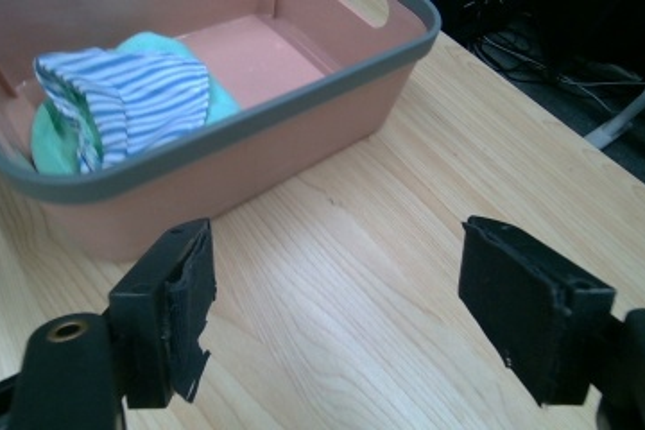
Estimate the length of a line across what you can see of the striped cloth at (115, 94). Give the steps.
Real span ≈ 9.4 cm
Edge pixels: (63, 116), (195, 61)
Span in the image = √((195 − 63)² + (116 − 61)²) = 143 px
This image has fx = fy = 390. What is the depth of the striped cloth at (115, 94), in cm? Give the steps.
Depth = focal length × real span ÷ span in the image = 390 × 9.4 ÷ 143 = 25.6 cm
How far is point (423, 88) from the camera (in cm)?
35.9
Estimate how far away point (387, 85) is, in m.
0.255
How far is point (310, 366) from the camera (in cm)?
21.2
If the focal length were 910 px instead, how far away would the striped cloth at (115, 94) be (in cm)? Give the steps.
Depth = focal length × real span ÷ span in the image = 910 × 9.4 ÷ 143 = 59.8 cm
